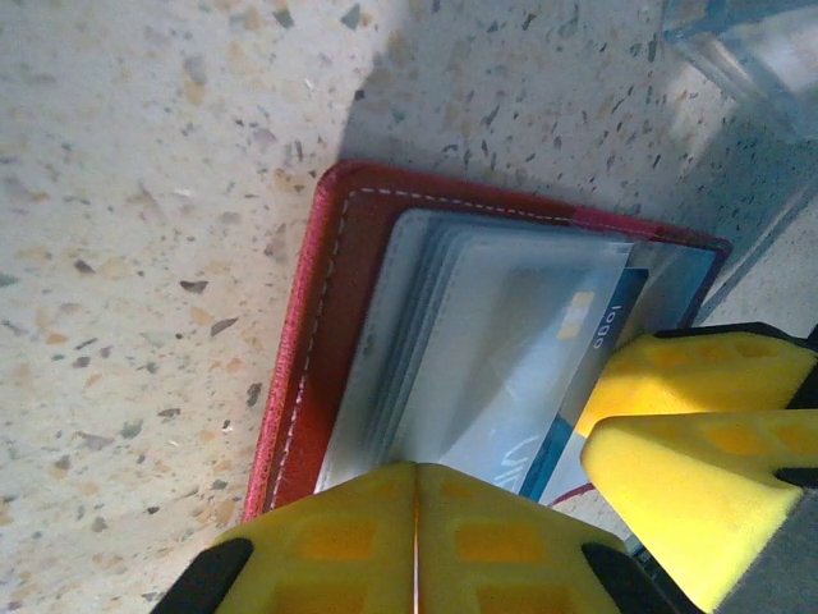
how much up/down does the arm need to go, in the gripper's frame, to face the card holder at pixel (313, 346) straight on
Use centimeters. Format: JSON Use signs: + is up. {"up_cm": 3.5}
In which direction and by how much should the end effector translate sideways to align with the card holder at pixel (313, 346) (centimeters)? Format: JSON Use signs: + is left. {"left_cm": 1.5}
